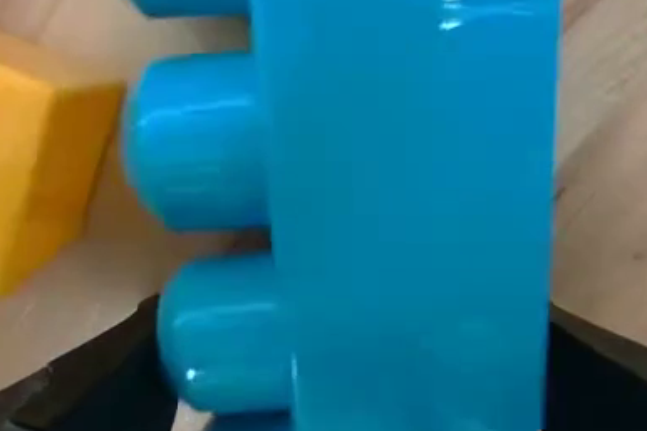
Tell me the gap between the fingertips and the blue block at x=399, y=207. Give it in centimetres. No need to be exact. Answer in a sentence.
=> The gap between the jaw tips and the blue block at x=399, y=207 is about 5 cm.
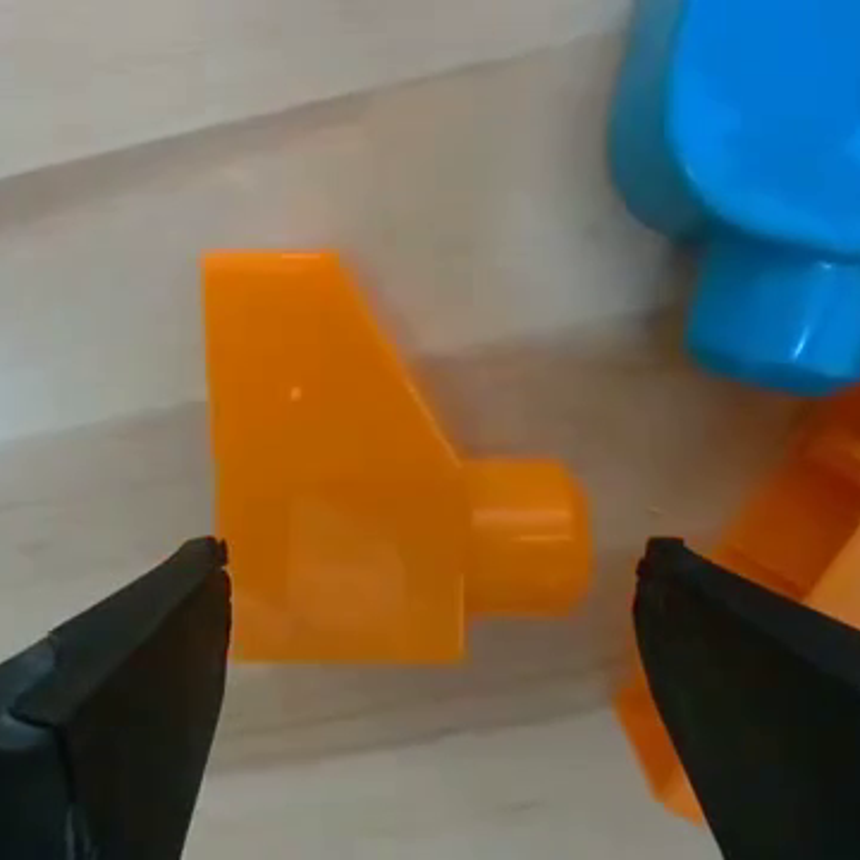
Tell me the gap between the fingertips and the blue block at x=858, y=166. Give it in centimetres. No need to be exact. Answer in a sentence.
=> The gap between the jaw tips and the blue block at x=858, y=166 is about 8 cm.
